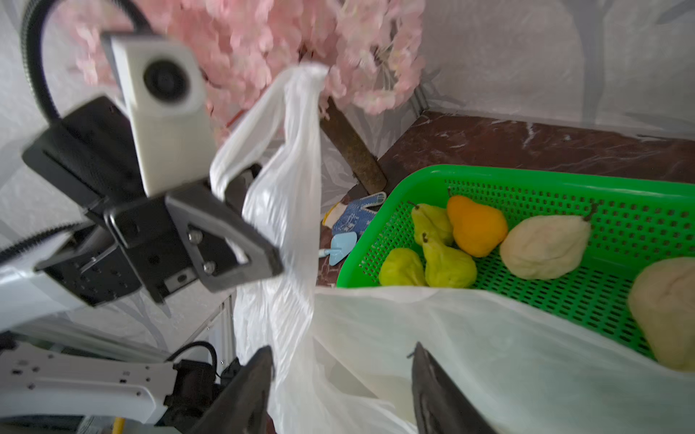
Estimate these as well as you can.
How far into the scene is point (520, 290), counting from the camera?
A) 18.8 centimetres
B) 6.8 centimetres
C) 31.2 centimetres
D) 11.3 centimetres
C
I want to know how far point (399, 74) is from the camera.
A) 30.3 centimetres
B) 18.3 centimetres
A
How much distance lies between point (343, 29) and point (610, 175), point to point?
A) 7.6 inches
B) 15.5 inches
B
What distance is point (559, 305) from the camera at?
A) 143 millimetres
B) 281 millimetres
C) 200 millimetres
B
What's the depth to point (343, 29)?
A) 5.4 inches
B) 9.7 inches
B
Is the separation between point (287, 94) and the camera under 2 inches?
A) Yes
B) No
B
